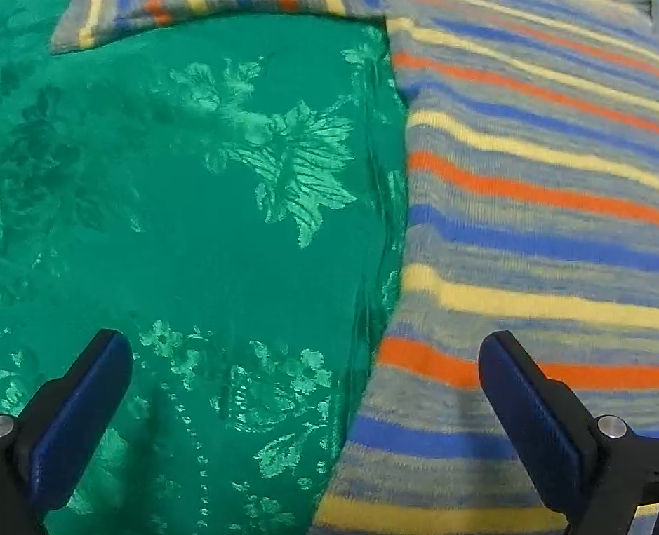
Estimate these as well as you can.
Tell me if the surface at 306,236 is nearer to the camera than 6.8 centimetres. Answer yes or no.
no

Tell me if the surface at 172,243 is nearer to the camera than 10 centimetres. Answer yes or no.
no

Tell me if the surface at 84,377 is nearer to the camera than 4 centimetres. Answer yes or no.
no

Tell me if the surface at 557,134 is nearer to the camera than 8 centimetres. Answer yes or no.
no

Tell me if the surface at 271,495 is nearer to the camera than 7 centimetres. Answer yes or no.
no

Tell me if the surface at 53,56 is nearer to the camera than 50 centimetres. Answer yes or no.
yes

